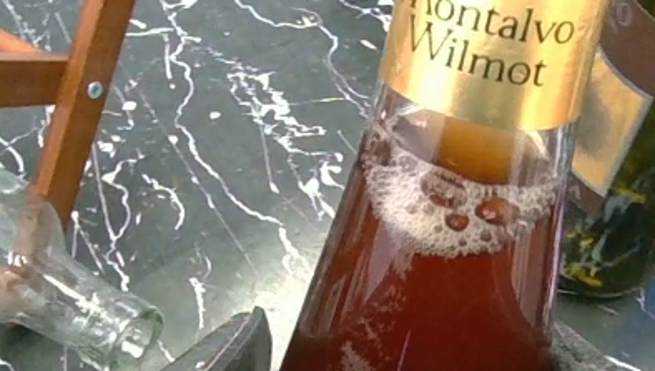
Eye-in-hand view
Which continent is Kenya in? Kenya is in Africa.
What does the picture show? A bottle of reddish-brown liquid with a gold neck label stands in front of a dark, white-veined surface, with a clear glass bottle, another dark bottle and part of a wooden frame nearby.
The wine bottle @ x=426, y=326 and the spot at pixel x=148, y=27: which one is nearer to the camera? That would be the wine bottle @ x=426, y=326.
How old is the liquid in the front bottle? I can't tell its age from the photo.
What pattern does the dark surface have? It has white, marble-like veins and specks.
